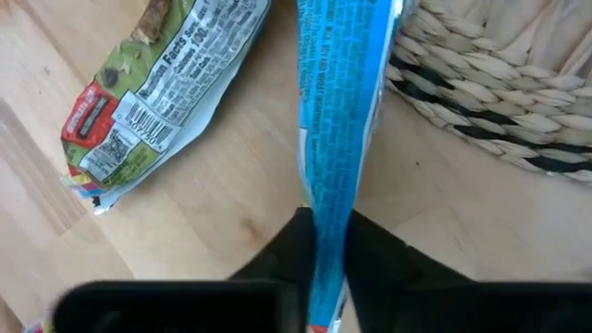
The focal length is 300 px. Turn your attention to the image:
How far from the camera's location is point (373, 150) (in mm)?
116

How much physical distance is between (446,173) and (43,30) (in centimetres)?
18.9

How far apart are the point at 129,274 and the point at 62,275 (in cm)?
4.5

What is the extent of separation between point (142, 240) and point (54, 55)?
9.7 cm

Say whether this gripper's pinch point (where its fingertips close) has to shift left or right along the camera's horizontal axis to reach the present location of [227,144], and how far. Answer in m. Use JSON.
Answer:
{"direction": "left", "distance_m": 0.041}

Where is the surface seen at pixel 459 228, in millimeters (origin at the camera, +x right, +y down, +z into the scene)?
(62, 23, 114)

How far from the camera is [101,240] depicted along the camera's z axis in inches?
6.10

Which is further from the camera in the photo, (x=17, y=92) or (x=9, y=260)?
(x=9, y=260)

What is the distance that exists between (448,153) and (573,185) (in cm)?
4.2

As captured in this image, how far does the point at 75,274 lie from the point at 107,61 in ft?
0.398

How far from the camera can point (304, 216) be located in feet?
0.312

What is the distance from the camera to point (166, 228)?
145 mm

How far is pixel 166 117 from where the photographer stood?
0.392 feet

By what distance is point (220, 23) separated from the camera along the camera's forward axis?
10.1 centimetres

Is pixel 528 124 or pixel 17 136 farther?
pixel 17 136

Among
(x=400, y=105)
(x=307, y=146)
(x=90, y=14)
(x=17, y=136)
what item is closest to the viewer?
(x=307, y=146)

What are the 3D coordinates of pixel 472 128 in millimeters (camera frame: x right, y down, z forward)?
(61, -14, 105)

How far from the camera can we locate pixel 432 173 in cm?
11.3

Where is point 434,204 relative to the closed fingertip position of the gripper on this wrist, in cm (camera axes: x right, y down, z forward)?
(4.2, -0.4, 0.6)

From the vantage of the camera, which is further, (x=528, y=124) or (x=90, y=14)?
(x=90, y=14)

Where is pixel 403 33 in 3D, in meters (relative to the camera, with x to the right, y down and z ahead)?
(0.037, -0.046, 0.103)

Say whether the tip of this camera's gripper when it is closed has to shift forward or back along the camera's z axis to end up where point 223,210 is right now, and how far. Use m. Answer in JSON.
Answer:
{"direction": "forward", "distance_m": 0.027}

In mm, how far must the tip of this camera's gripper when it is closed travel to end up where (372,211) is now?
23

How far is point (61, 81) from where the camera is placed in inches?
5.60

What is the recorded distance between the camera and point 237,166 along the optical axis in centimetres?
13.1

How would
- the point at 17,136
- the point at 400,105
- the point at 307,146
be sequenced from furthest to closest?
the point at 17,136 → the point at 400,105 → the point at 307,146

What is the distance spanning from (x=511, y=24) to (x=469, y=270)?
89 mm
